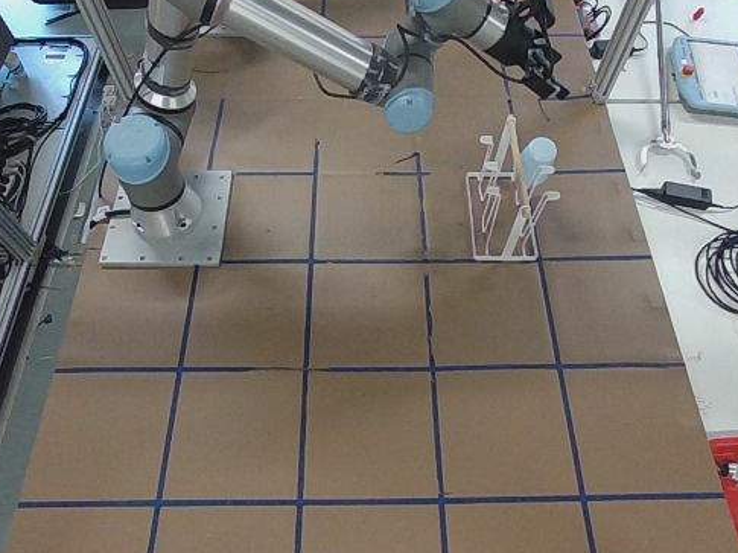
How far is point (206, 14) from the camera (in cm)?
75.4
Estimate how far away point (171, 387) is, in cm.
104.8
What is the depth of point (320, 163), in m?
1.312
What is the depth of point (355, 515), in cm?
93.5
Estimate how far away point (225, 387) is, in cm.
105.0
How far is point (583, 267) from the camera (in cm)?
116.5
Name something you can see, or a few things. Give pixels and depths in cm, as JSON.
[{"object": "aluminium frame post", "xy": [629, 23], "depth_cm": 121.9}, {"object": "black power adapter brick", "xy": [685, 194], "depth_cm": 133.2}]
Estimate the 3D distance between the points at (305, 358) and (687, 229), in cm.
93.3
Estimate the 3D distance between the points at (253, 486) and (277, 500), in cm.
4.8
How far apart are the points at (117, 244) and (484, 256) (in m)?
0.773
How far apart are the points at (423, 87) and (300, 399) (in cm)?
57.8
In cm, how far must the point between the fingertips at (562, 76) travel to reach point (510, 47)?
15.1
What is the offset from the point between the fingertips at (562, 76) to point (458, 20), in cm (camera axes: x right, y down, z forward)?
-21.0, -3.6, -13.8
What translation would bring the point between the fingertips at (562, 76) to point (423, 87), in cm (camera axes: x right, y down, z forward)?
-26.6, 7.5, -15.6
